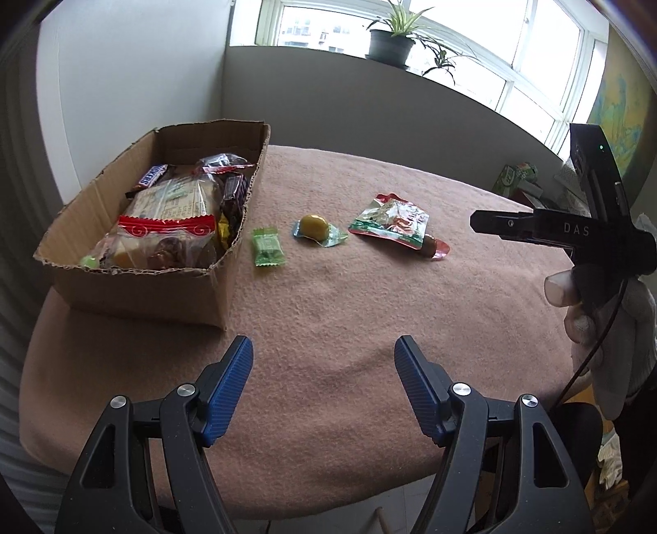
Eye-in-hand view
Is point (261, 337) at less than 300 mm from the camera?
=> yes
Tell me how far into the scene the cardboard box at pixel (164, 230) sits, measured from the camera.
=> Approximately 112 mm.
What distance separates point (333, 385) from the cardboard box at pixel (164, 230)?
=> My estimate is 131 mm.
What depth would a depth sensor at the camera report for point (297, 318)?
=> About 172 mm from the camera.
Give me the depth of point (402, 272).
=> 223 mm.
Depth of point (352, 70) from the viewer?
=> I'd estimate 572 mm.
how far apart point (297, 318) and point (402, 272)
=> That's roughly 107 mm.
